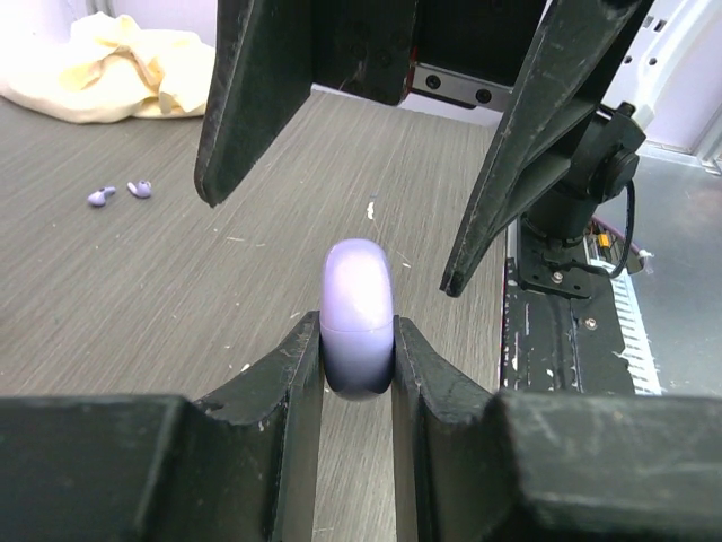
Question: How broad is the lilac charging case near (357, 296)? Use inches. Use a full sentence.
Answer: The span of the lilac charging case near (357, 296) from edge to edge is 0.8 in.

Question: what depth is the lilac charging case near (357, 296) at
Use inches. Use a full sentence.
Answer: The range from the camera to the lilac charging case near (357, 296) is 4.5 in.

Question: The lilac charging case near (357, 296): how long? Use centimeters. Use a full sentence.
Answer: Measured along its longest side, the lilac charging case near (357, 296) is about 4.5 cm.

